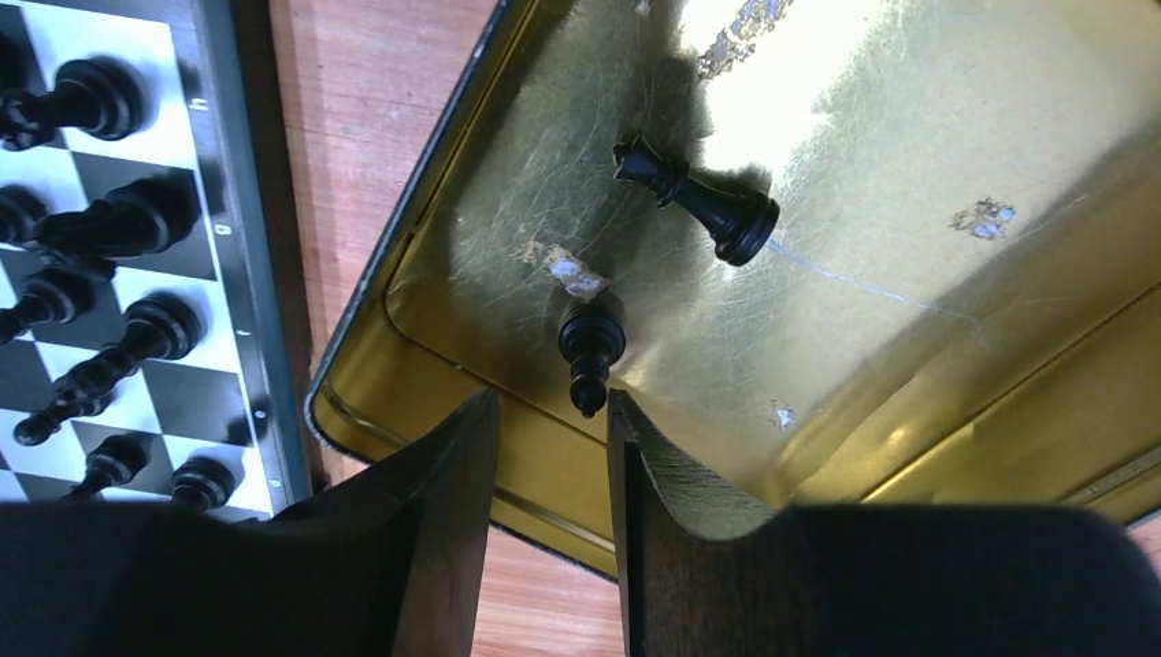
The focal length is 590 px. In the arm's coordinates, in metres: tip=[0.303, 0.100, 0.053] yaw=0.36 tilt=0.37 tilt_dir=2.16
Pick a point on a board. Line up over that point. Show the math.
Board: at (211, 403)
Where the gripper would land: (560, 358)
Offset right in the picture ≈ -0.111 m
Offset up in the picture ≈ -0.022 m
Picture right, in the arm's axes = (cos(yaw), sin(yaw)) = (cos(0.36), sin(0.36)) = (0.936, 0.352)
Picture up, in the arm's axes = (-sin(yaw), cos(yaw)) = (-0.352, 0.936)
Move = offset right × picture right + offset up × picture up = -0.111 × (0.936, 0.352) + (-0.022) × (-0.352, 0.936) = (-0.096, -0.060) m
New position = tip + move = (0.303, 0.100) + (-0.096, -0.060) = (0.207, 0.040) m
Length of the move = √((-0.096)² + (-0.060)²) = 0.113 m
Lined up before moving (within 0.02 m)? 0.113 ≥ 0.02, so no
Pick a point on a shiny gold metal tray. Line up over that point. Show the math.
Shiny gold metal tray: at (916, 362)
Where the gripper would land: (560, 358)
Offset right in the picture ≈ 0.103 m
Offset up in the picture ≈ -0.002 m
Picture right, in the arm's axes = (cos(yaw), sin(yaw)) = (cos(0.36), sin(0.36)) = (0.936, 0.352)
Picture up, in the arm's axes = (-sin(yaw), cos(yaw)) = (-0.352, 0.936)
Move = offset right × picture right + offset up × picture up = 0.103 × (0.936, 0.352) + (-0.002) × (-0.352, 0.936) = (0.097, 0.034) m
New position = tip + move = (0.303, 0.100) + (0.097, 0.034) = (0.400, 0.134) m
Length of the move = √(0.097² + 0.034²) = 0.103 m
Lined up before moving (within 0.02 m)? 0.103 ≥ 0.02, so no
